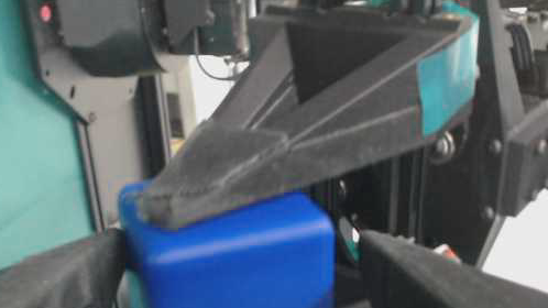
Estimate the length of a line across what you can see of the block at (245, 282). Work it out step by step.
True span ≈ 4.1 cm
Opposite edges: (142, 299), (334, 269)
Span in pixels = √((334 - 142)² + (299 - 269)²) = 194 px
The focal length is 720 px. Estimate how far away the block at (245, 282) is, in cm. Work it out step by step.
Depth = focal length × true span / span in pixels = 720 × 4.1 / 194 = 15.2 cm
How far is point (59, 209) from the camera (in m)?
0.611
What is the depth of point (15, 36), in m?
0.531
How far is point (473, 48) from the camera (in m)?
0.191
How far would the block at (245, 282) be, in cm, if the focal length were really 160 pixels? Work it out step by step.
Depth = focal length × true span / span in pixels = 160 × 4.1 / 194 = 3.4 cm
